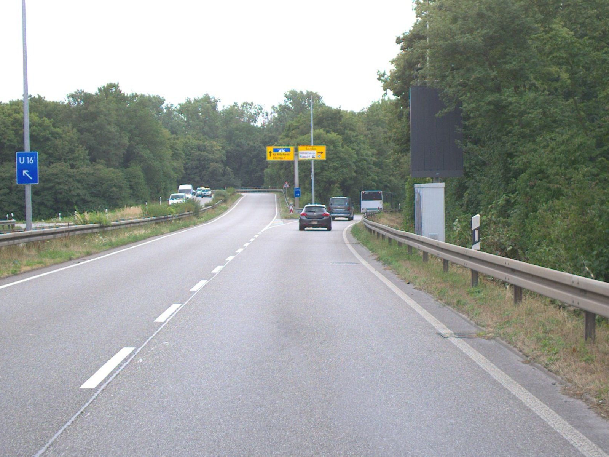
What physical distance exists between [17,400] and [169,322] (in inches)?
255

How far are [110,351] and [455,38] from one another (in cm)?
2669

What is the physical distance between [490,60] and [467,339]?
26.5m

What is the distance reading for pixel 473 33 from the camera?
37.6 meters

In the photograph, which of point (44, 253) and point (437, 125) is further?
point (437, 125)

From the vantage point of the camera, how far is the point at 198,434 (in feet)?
27.8

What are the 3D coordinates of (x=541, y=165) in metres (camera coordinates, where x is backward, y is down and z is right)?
(-33.75, -1.61, 6.14)

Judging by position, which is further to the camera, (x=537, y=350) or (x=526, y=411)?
(x=537, y=350)

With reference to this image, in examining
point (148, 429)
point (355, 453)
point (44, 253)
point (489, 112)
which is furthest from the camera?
point (489, 112)

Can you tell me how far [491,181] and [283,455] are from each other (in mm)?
39940

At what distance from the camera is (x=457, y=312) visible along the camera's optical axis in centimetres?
1793

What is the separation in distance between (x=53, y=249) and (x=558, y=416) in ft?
90.2

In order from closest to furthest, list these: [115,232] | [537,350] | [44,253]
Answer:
[537,350] → [44,253] → [115,232]

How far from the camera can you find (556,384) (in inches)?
429

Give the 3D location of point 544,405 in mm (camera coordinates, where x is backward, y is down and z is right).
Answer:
(-9801, 1316, 1799)

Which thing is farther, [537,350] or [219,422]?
[537,350]

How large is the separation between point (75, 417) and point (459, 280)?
13639mm

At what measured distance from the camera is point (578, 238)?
26553 millimetres

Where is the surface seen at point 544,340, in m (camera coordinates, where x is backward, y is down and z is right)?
(-13.14, 1.12, 2.42)

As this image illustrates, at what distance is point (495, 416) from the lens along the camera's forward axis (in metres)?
9.36

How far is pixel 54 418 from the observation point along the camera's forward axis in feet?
29.9

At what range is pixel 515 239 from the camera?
3299cm

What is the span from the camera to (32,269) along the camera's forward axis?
27.3 m
